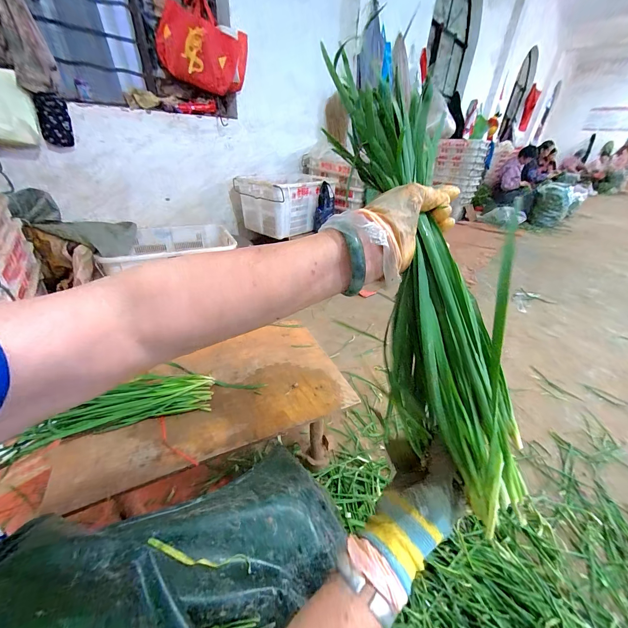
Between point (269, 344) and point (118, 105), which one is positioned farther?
point (118, 105)

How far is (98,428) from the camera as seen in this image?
569mm

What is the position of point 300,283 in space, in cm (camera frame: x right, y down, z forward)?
(-1.1, -2.5, 22.4)

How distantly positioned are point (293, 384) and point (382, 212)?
0.556 m

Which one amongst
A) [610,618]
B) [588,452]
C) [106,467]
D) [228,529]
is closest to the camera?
[228,529]

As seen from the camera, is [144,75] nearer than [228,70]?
Yes

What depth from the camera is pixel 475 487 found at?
0.250 m

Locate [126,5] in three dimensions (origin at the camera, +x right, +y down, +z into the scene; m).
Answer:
(-0.863, -1.418, 1.257)

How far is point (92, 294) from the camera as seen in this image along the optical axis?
191 mm

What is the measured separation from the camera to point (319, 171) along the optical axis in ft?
7.668

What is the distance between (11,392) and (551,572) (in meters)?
1.076

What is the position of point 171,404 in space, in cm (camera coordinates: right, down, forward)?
(-32.4, 20.5, 62.3)

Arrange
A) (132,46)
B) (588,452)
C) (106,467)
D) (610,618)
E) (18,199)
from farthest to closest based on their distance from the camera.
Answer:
1. (132,46)
2. (18,199)
3. (588,452)
4. (610,618)
5. (106,467)

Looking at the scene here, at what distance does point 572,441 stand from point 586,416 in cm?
17.9

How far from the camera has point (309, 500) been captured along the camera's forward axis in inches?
16.66

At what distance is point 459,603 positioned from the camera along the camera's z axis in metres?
0.616

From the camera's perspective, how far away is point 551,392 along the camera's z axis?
4.019 ft

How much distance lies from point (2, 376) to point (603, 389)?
1853 mm

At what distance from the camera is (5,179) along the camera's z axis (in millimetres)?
1143

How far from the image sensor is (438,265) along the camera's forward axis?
25.6cm

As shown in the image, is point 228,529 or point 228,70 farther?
point 228,70

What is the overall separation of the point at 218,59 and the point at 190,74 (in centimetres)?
23.0

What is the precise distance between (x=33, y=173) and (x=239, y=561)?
6.025ft
